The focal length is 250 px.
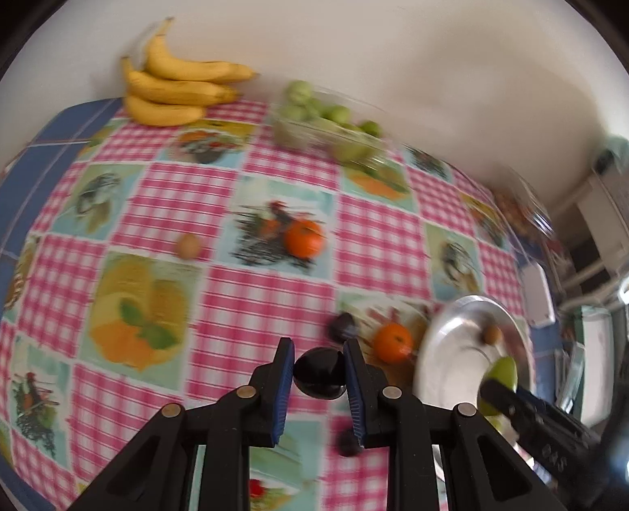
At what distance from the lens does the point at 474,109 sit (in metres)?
0.345

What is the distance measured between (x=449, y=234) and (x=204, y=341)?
34.5 cm

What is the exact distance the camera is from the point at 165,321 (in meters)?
0.184

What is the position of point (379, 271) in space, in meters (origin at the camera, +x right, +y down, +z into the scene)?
(0.071, 0.017, 0.267)

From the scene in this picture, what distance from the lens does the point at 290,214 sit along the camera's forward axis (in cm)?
27.2

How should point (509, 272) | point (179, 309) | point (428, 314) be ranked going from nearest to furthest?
1. point (179, 309)
2. point (428, 314)
3. point (509, 272)

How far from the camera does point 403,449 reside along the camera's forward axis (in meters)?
0.047

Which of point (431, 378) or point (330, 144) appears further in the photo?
point (330, 144)

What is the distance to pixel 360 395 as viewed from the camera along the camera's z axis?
0.247 feet

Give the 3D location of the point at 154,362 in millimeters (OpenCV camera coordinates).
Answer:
(-136, 86, 164)

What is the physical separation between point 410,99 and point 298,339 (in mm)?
426

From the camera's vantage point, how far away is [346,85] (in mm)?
352

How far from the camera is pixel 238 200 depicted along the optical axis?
0.263 meters

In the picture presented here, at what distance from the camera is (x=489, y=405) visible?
0.431 feet

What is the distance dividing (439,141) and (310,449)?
1.748 ft

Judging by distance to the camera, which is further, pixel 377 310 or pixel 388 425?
pixel 377 310

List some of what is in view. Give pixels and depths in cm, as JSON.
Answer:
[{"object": "small brown fruit", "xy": [189, 245], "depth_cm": 20.4}, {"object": "dark plum", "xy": [319, 373], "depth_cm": 10.6}]

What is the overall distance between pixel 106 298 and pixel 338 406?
0.239 metres
